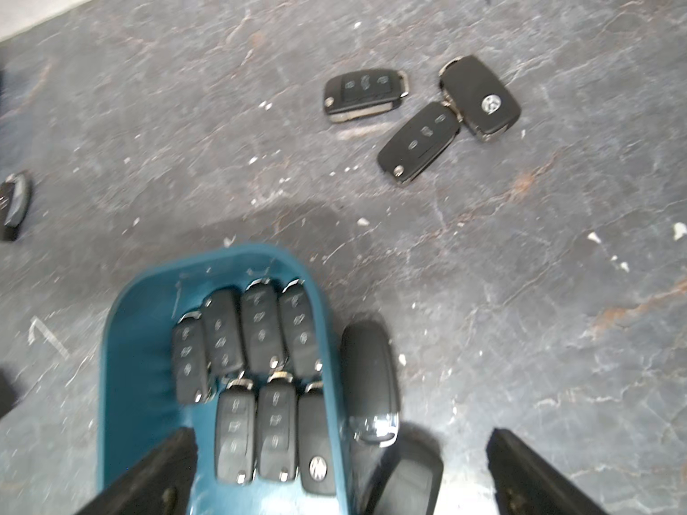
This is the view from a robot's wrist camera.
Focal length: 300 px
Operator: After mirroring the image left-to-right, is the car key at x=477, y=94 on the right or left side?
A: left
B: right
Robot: A
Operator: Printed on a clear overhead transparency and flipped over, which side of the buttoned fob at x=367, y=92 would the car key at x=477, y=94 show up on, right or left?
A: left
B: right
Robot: A
